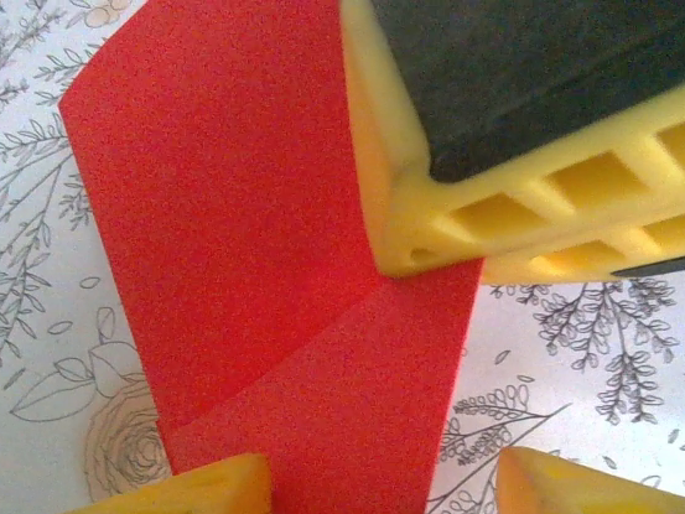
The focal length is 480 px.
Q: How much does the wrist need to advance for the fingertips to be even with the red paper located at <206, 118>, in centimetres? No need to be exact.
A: around 7 centimetres
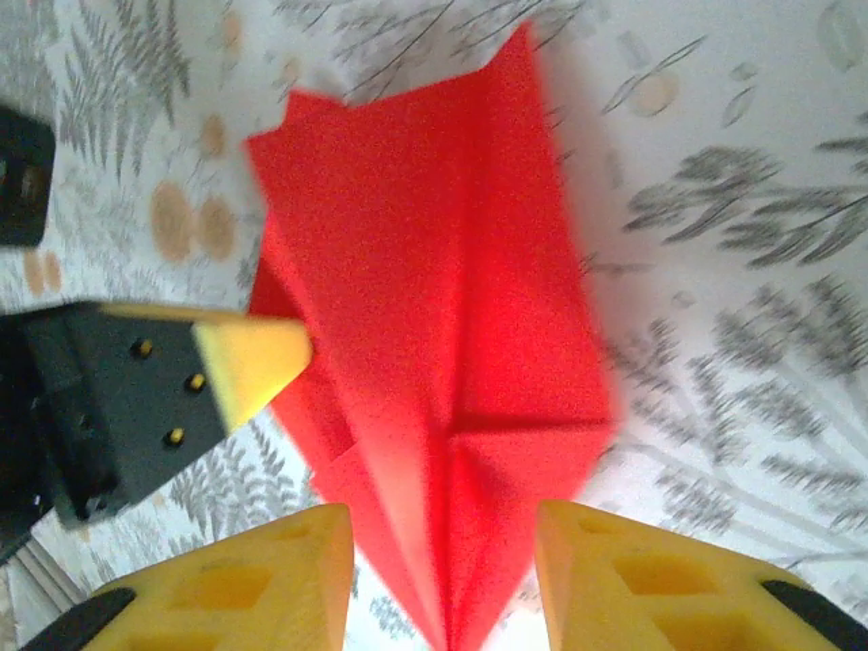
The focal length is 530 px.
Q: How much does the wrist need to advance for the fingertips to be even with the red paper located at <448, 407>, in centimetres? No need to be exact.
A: around 6 centimetres
